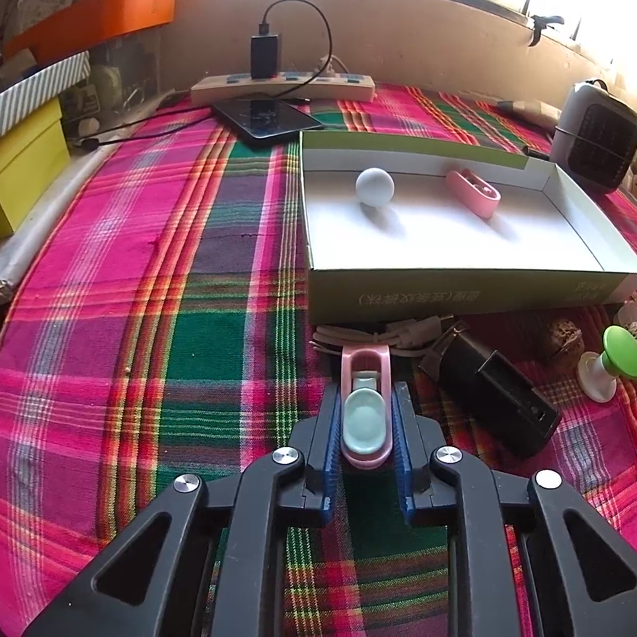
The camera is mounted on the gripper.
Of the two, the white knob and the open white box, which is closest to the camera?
open white box

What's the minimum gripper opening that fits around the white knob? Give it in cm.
2.5

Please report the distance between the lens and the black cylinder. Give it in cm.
11.9

